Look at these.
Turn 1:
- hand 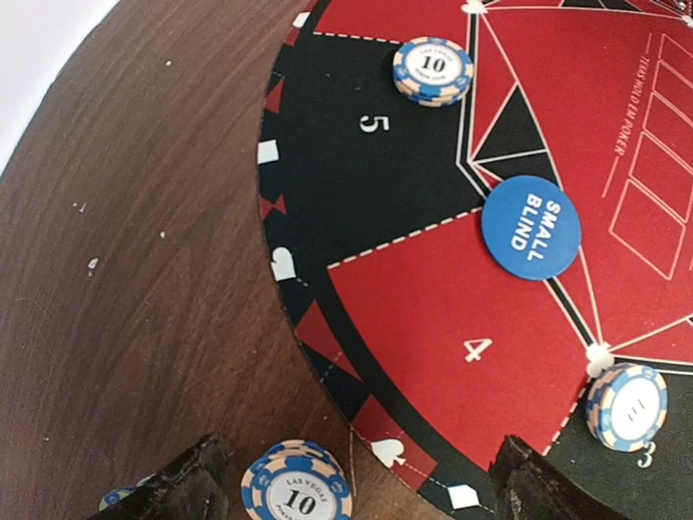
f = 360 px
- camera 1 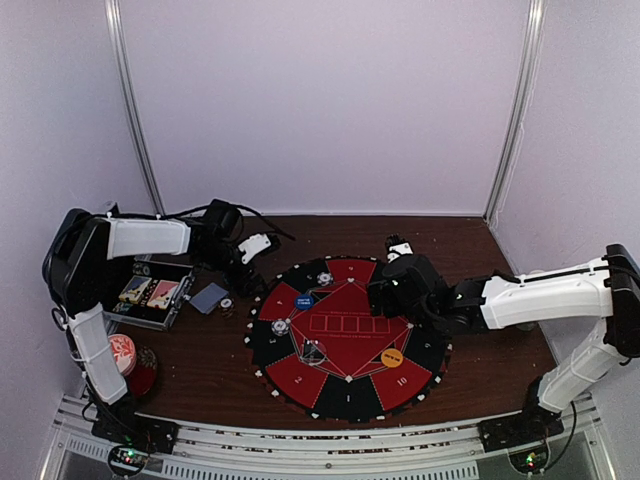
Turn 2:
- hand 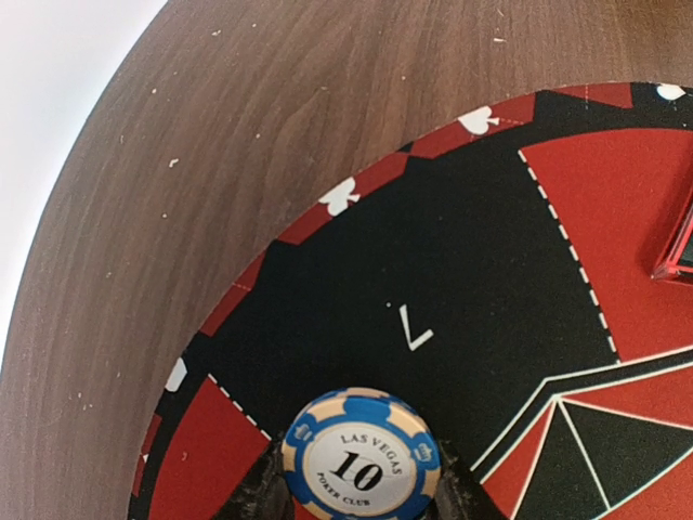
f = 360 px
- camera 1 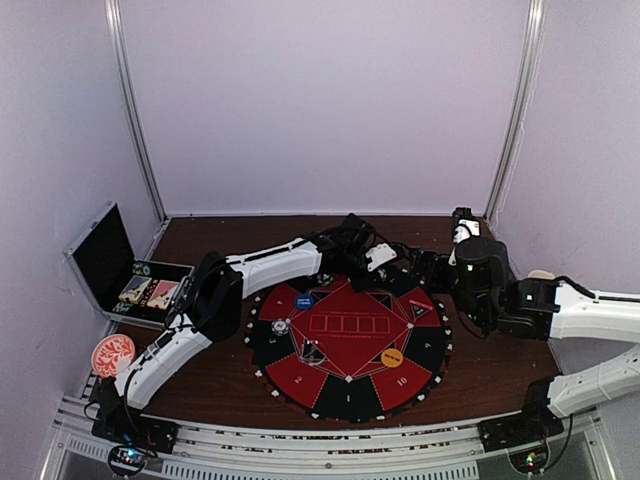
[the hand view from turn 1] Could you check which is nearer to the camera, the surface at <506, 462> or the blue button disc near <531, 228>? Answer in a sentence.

The surface at <506, 462> is nearer.

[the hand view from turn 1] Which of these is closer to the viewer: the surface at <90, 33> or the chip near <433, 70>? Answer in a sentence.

The chip near <433, 70> sits closer.

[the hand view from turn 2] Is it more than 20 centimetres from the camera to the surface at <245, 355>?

No

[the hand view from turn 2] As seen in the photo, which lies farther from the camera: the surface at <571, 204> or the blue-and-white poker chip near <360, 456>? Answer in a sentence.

That's the surface at <571, 204>.

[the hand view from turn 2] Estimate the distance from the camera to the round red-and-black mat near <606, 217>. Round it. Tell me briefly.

Estimated at 10 centimetres.

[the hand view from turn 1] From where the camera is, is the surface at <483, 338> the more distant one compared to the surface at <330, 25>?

No

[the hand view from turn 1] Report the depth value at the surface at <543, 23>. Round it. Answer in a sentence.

It's roughly 17 centimetres from the lens.

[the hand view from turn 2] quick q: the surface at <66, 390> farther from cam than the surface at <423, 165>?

Yes

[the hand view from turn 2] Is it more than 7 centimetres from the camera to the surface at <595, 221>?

Yes

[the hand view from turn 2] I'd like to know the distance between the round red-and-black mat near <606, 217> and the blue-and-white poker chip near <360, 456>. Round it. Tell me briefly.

Roughly 10 centimetres.

